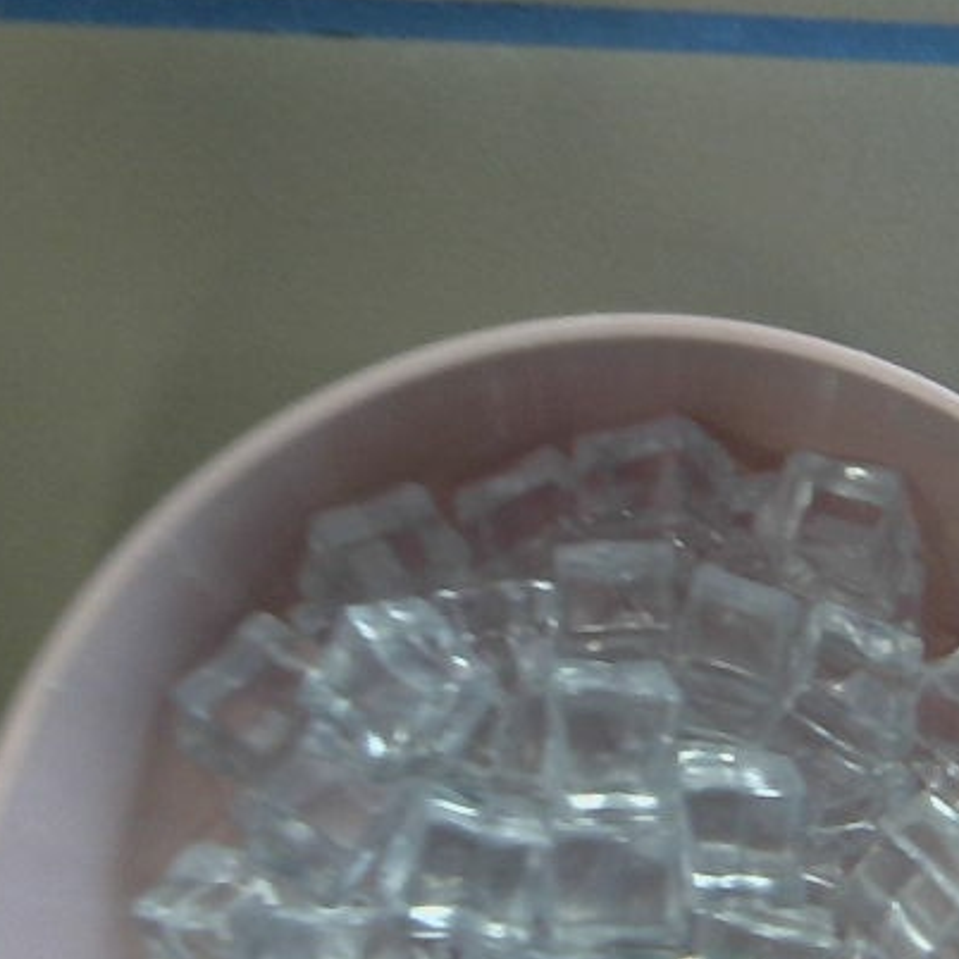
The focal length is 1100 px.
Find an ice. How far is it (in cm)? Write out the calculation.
Location: (611, 759)
Edges: (611, 664), (611, 809)
Size in the image = 809 - 664 = 145 px
Real size ≈ 2.6 cm
Distance = focal length * real size / size in the image = 1100 * 2.6 / 145 = 19.7 cm
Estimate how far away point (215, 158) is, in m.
0.26
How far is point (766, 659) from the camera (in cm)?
20.6
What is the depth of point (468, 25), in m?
0.26
